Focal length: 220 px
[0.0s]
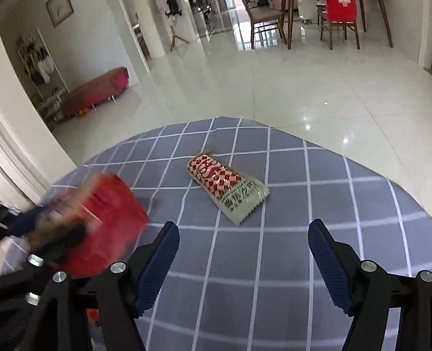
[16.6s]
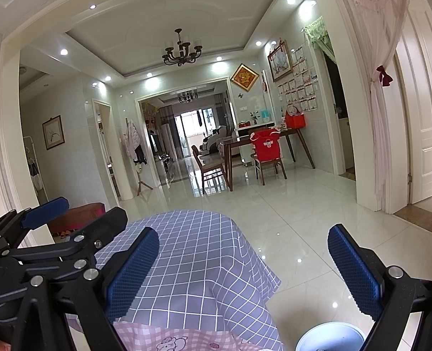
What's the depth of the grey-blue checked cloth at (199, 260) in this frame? Around 1.6 ft.
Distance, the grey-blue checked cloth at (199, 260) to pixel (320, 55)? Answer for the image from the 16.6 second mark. Around 9.5 ft, point to point.
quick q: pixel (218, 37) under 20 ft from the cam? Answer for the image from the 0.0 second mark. yes
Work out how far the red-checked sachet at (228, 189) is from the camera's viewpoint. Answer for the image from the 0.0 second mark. Maybe 0.5 ft.
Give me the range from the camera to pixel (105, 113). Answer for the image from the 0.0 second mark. About 7.7 ft from the camera.
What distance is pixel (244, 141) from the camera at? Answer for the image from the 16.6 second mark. Roughly 10.7 ft from the viewpoint.
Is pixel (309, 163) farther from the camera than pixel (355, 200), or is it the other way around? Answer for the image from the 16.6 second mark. Pixel (309, 163).
